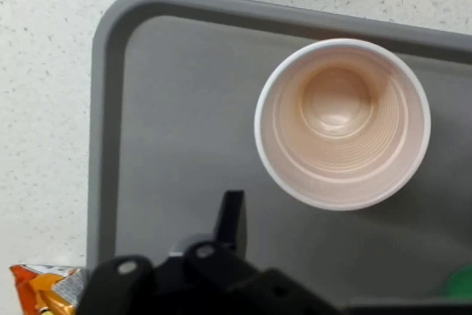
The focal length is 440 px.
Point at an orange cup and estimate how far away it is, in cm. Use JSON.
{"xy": [344, 136], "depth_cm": 34.7}
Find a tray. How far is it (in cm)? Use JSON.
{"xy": [181, 112], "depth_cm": 36.3}
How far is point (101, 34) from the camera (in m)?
0.338
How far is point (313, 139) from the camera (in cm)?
33.7
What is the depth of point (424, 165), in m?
0.353
